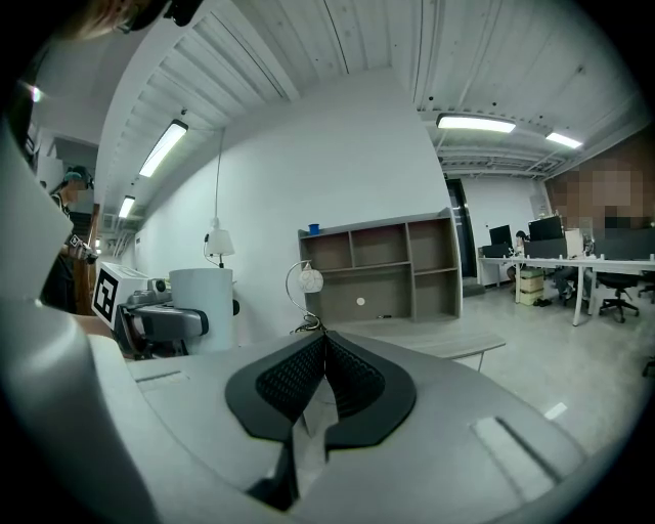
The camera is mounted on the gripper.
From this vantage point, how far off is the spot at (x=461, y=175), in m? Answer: Its depth is about 2.653 metres.
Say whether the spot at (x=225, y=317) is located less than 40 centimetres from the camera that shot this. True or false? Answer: true
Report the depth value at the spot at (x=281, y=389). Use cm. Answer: Its depth is about 5.9 centimetres.
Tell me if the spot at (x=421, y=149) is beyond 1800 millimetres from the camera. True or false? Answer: false
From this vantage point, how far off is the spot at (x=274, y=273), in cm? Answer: The camera is 113.8 centimetres from the spot at (x=274, y=273).
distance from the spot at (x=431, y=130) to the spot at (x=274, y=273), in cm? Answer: About 264.9 centimetres, straight-line.
